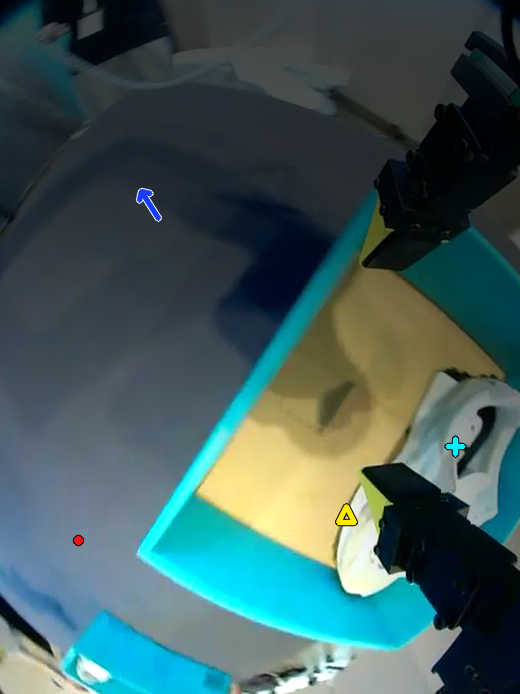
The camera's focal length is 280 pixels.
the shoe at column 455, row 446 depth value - 0.186 m.
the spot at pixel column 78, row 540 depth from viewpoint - 0.297 m.
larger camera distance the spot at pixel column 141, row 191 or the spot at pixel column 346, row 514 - The spot at pixel column 141, row 191.
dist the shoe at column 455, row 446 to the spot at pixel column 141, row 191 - 0.504 m.
